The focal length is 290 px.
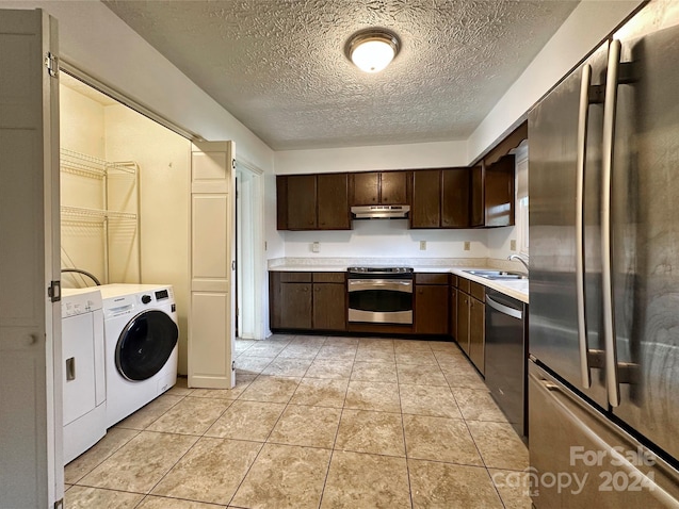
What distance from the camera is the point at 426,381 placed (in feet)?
8.18

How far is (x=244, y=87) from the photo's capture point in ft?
7.65

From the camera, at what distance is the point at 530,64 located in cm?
199

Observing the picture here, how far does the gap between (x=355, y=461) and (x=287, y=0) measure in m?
2.48

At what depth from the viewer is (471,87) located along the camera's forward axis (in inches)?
92.3

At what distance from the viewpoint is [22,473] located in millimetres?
1068

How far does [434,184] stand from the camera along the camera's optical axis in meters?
3.72

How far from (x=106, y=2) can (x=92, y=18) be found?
14cm

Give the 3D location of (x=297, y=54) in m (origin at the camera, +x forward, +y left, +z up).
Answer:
(1.91, 0.28, 1.34)

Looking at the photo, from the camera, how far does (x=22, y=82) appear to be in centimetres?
105

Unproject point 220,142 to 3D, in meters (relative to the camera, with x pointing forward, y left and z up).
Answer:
(2.33, 0.97, 0.92)

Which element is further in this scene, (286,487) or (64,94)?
(64,94)

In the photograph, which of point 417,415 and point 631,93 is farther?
point 417,415

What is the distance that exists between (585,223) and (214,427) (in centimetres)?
222

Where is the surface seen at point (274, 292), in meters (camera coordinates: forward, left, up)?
(3.83, 0.87, -0.51)

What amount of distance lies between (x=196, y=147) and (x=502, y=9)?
7.43ft

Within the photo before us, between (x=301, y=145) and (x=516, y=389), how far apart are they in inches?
136

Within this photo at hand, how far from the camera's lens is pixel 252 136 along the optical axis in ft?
10.8

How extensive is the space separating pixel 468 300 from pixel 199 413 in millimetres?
2492

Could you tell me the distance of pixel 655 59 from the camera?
67cm

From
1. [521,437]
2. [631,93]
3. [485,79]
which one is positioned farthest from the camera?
[485,79]

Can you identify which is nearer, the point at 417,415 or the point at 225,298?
the point at 417,415

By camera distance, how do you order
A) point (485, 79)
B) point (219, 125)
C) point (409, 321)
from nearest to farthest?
point (485, 79)
point (219, 125)
point (409, 321)
